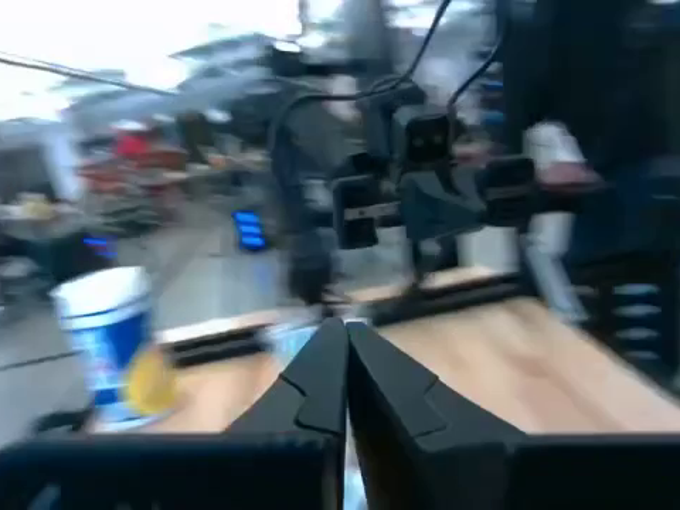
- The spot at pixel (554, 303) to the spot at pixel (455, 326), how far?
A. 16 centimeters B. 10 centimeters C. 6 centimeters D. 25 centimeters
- A.
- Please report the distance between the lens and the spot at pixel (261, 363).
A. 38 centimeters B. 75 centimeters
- B.
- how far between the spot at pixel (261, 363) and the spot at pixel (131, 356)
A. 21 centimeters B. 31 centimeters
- A.
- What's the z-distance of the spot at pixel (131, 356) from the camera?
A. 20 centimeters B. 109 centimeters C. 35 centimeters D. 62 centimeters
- D.
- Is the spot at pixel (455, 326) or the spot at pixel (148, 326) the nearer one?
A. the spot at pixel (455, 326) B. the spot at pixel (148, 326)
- B.
